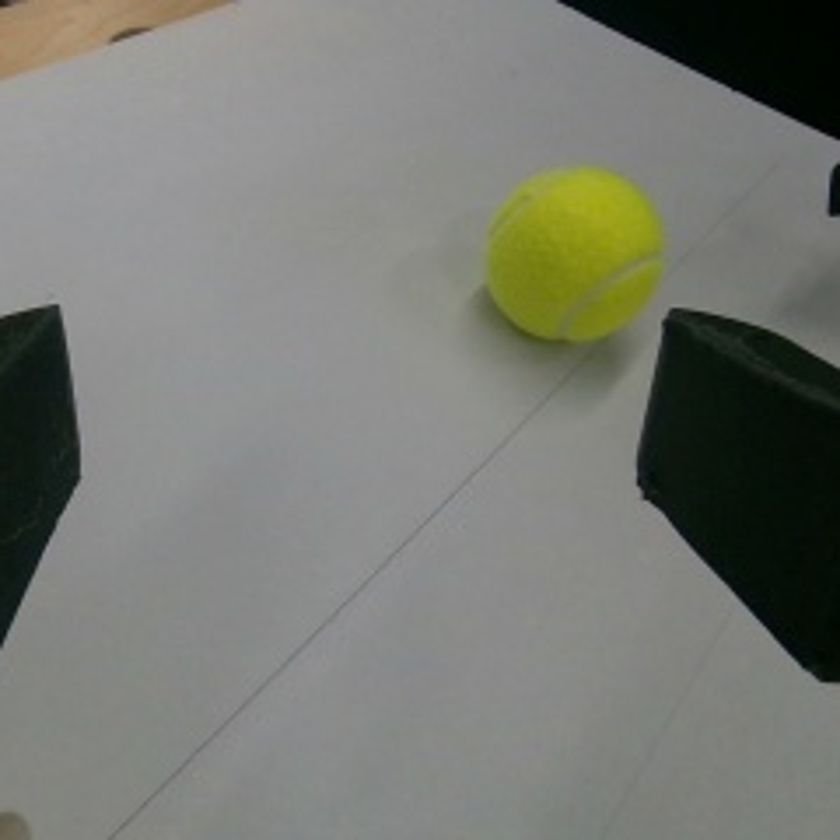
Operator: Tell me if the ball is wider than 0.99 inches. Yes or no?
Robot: yes
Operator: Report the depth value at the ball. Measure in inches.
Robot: around 10.6 inches
